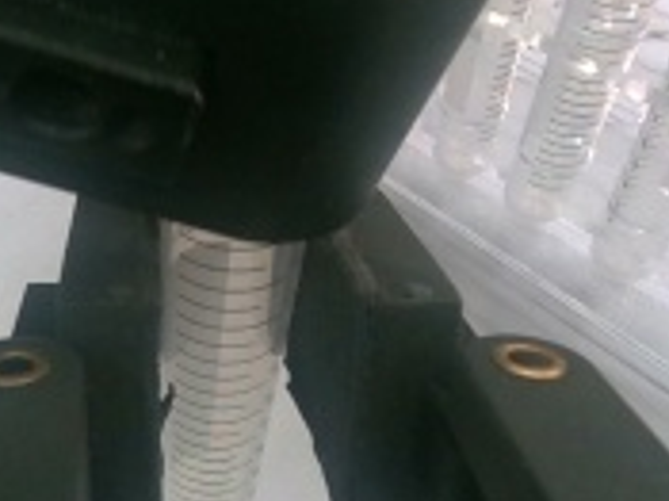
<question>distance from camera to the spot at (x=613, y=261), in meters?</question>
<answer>Close to 0.217 meters.</answer>
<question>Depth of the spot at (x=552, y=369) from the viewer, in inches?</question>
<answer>Estimated at 3.1 inches.</answer>
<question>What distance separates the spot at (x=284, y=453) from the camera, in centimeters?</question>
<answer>The depth is 19.2 centimeters.</answer>
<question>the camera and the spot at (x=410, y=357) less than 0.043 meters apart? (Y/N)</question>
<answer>N.</answer>
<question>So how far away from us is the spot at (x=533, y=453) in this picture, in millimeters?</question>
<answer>Looks like 66 millimeters.</answer>
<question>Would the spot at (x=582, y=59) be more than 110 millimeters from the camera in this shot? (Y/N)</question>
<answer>Y.</answer>
